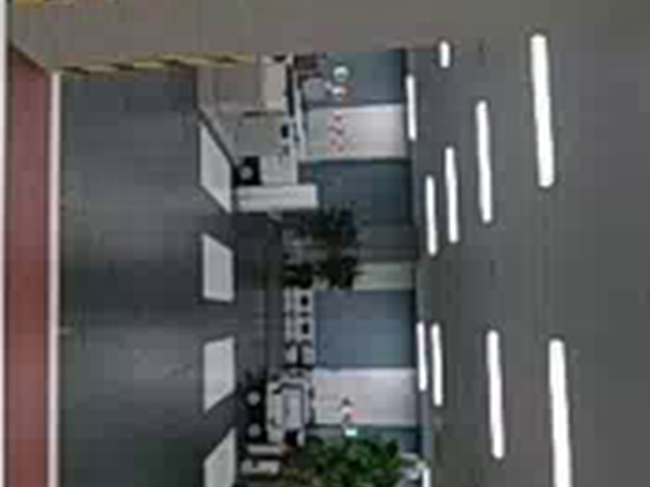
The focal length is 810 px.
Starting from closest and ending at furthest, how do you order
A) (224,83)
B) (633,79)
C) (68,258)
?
(68,258), (633,79), (224,83)

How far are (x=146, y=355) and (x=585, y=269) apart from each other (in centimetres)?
296.9

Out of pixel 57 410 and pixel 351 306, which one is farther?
pixel 351 306

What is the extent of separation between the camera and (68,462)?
10.307 ft

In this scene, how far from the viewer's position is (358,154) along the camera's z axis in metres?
11.912

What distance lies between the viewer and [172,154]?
18.508ft

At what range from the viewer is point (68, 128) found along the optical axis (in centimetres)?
326.2

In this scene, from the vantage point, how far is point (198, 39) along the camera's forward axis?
8.734ft

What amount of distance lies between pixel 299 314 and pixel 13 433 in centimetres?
937.2

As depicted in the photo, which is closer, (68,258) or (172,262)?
(68,258)

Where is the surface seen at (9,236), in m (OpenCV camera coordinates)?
(-1.058, -0.024, 2.568)

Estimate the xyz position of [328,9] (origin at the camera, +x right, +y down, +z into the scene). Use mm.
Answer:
(1, -720, 2517)

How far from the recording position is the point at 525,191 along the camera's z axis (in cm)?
733.6

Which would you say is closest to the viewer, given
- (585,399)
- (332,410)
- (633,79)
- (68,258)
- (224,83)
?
(68,258)

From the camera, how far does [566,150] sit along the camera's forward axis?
6.072 m

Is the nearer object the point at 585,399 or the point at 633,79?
the point at 633,79

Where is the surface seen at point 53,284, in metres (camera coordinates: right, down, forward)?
(-1.052, 0.161, 3.006)

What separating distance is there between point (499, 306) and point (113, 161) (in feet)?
17.556

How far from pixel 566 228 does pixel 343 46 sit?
3659mm

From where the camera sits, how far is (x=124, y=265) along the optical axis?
4.163 meters

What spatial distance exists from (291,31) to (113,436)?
223.2 cm

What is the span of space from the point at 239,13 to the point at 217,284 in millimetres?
5305

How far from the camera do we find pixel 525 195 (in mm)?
7338
